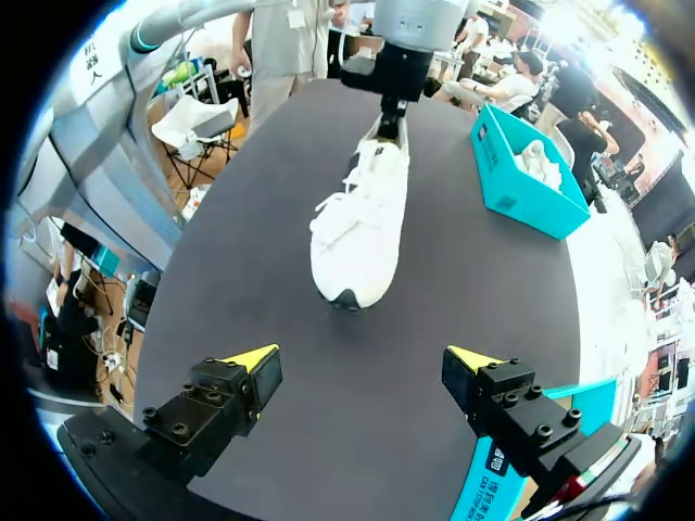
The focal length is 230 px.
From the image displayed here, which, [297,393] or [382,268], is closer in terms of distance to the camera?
[382,268]

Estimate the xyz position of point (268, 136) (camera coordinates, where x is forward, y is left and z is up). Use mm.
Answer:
(511, 258, 357)

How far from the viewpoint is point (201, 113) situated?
107.1 centimetres

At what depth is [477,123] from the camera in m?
0.562

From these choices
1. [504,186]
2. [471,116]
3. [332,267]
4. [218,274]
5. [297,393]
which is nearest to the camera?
[332,267]

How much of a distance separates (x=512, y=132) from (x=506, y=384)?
2.777 feet

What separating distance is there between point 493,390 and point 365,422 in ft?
0.956

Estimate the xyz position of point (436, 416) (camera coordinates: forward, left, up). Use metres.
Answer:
(0.292, -0.115, -0.236)

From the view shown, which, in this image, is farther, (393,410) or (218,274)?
(218,274)

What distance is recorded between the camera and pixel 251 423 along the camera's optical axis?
0.068 meters

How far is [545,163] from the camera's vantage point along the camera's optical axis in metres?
0.456

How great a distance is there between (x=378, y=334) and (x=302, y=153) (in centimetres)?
43.8

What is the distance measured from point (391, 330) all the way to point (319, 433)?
7.80 inches

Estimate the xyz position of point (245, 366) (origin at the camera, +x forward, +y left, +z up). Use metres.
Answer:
(0.078, 0.048, -0.040)

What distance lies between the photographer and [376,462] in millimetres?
253

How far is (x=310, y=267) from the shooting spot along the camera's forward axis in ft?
1.223

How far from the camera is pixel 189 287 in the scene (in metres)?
0.329

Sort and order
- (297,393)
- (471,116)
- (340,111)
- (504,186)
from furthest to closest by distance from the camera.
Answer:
1. (471,116)
2. (340,111)
3. (504,186)
4. (297,393)

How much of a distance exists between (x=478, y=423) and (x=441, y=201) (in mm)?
469

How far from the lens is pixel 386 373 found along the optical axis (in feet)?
1.037

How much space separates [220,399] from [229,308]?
0.323 metres

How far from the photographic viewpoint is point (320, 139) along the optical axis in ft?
1.694

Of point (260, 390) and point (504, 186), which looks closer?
point (260, 390)
